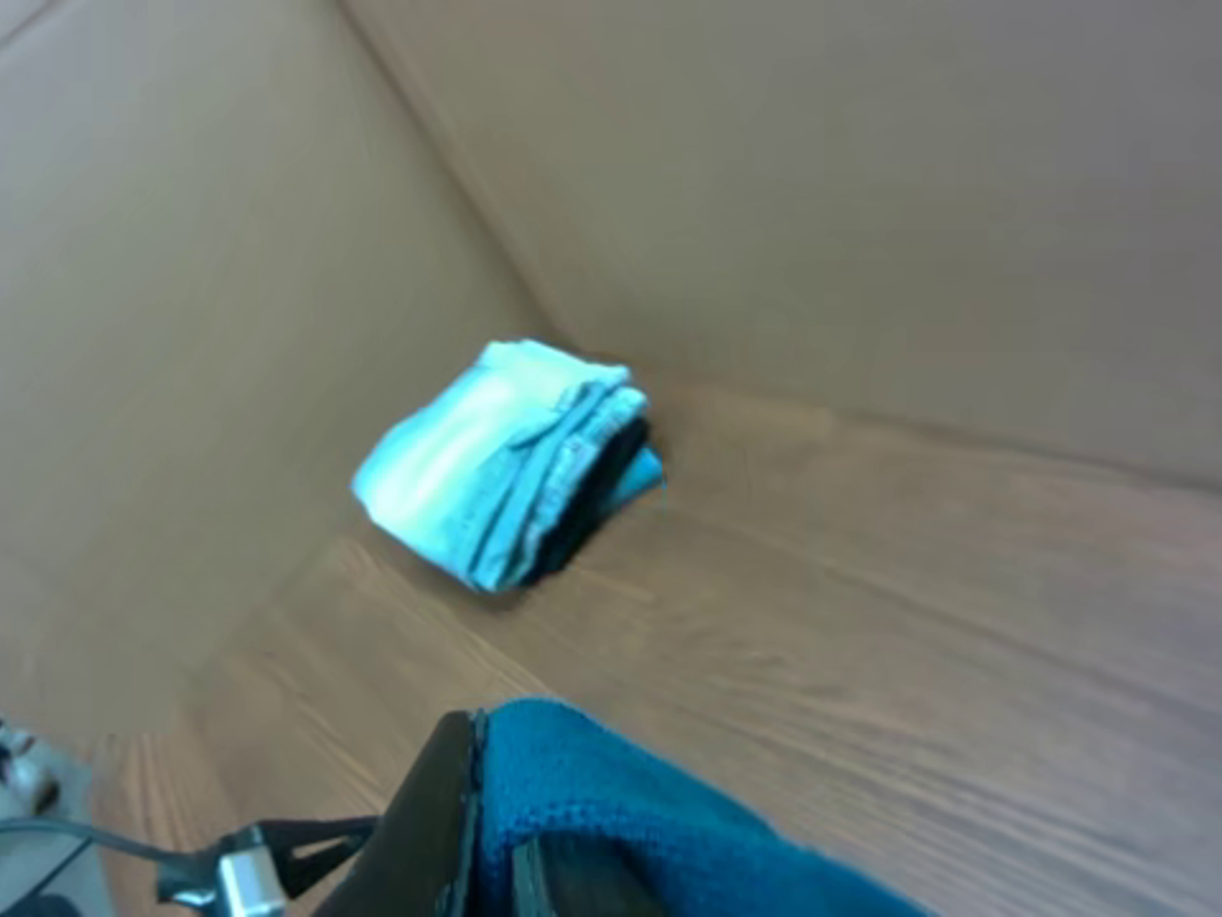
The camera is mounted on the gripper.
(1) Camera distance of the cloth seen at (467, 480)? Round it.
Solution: about 0.80 metres
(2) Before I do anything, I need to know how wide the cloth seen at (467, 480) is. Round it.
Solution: about 0.26 metres
